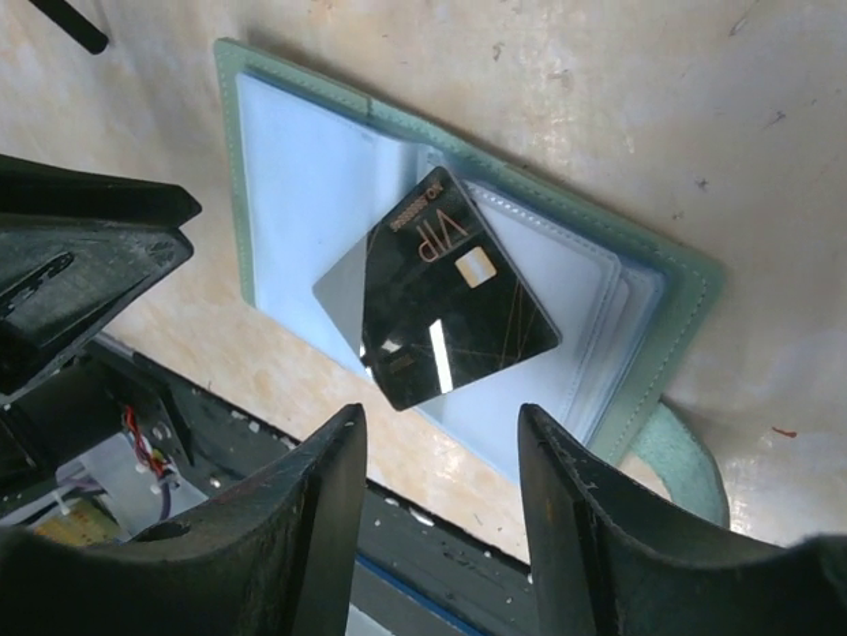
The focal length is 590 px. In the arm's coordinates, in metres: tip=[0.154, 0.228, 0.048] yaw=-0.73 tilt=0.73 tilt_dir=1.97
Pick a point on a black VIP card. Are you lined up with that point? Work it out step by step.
Black VIP card: at (456, 324)
Going straight down, the gripper lands at: (508, 360)
Gap right in the picture ≈ -0.018 m
Gap up in the picture ≈ 0.007 m
Picture right, in the arm's axes = (cos(yaw), sin(yaw)) = (cos(-0.73), sin(-0.73)) = (0.745, -0.667)
Picture up, in the arm's axes = (-sin(yaw), cos(yaw)) = (0.667, 0.745)
Move = gap right × picture right + gap up × picture up = -0.018 × (0.745, -0.667) + 0.007 × (0.667, 0.745) = (-0.009, 0.017) m
Goal = tip + move = (0.154, 0.228) + (-0.009, 0.017) = (0.145, 0.245) m
Distance to move = √((-0.009)² + 0.017²) = 0.019 m
Lined up (within 0.02 m)? 0.019 < 0.02, so yes
